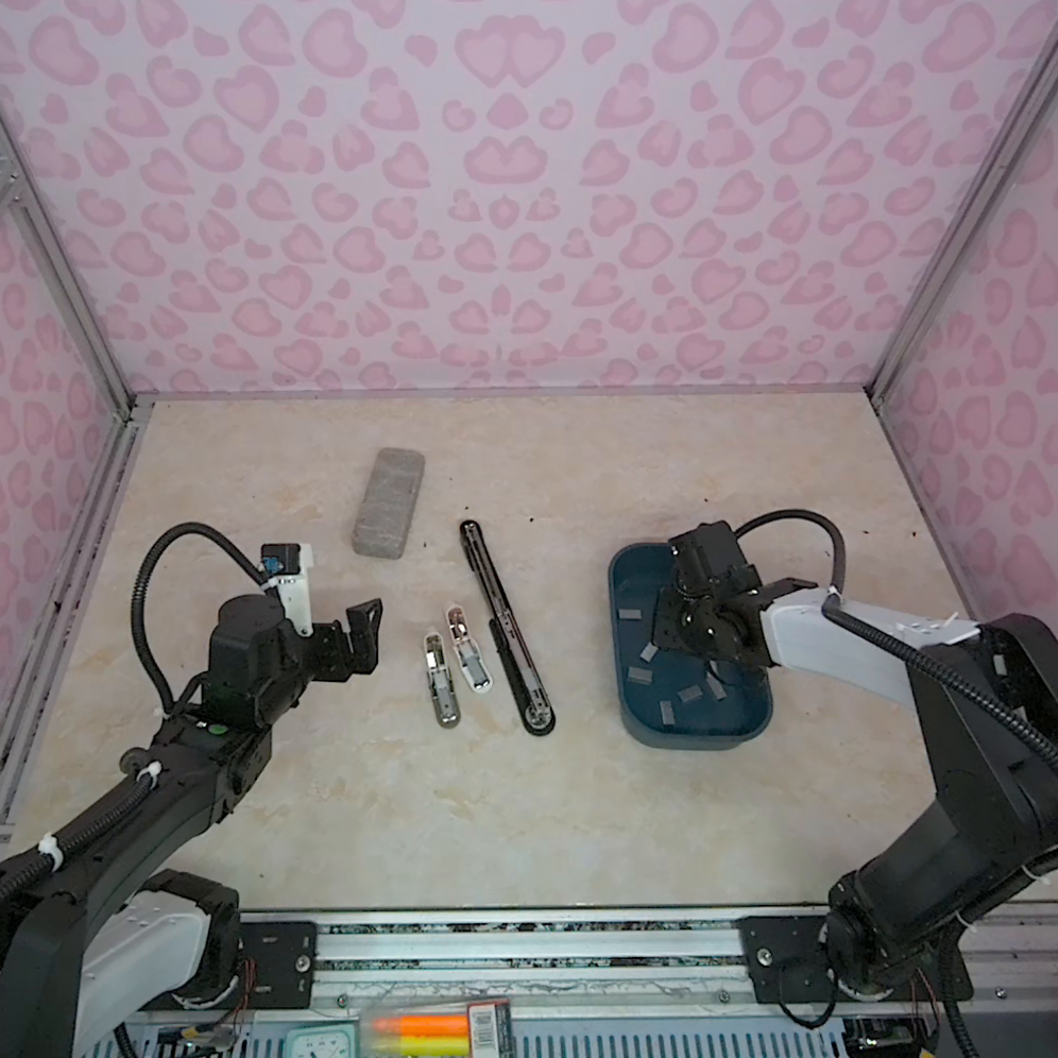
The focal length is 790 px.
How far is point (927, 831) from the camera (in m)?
0.558
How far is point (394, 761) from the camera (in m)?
0.878
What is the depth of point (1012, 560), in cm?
100.4
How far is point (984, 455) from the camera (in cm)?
105.1
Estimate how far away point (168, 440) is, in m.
1.192
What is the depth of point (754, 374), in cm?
125.5
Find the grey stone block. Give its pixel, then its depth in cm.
(384, 518), 105.0 cm
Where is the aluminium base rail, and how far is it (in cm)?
(1021, 954), 76.0 cm
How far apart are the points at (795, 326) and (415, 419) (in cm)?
58.2
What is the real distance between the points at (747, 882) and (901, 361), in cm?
79.8
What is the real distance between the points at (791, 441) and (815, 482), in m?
0.085
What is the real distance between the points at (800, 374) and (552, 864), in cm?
83.6
